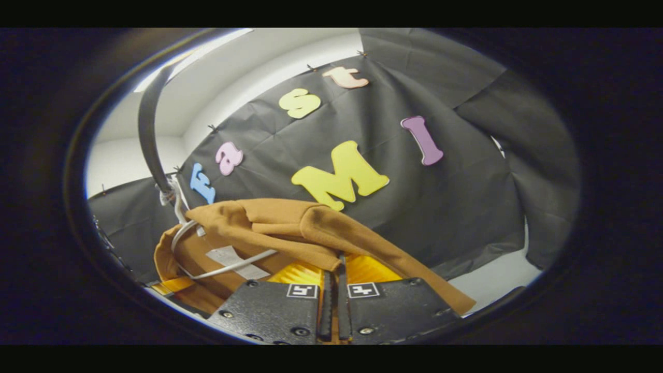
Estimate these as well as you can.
[request] distance camera the point at (x=337, y=259)
Measure in centimetres. Reply in plain English.
[reply] Roughly 10.8 centimetres.
[request] If I drew a straight line from the point at (x=287, y=237) to the point at (x=244, y=287), how long would it be (centimetres)? Reply in plain English.
[reply] It comes to 7.0 centimetres.
[request] What depth does the camera see the point at (x=244, y=287) at (centimetres)? Reply in plain English.
[reply] About 6.2 centimetres.
[request] For this image, determine the depth of the point at (x=287, y=237). Measure in centimetres. Reply in plain English.
[reply] About 12.9 centimetres.
[request] Need depth of the point at (x=402, y=283) from the camera. Measure in centimetres. Reply in plain English.
[reply] 6.8 centimetres from the camera.
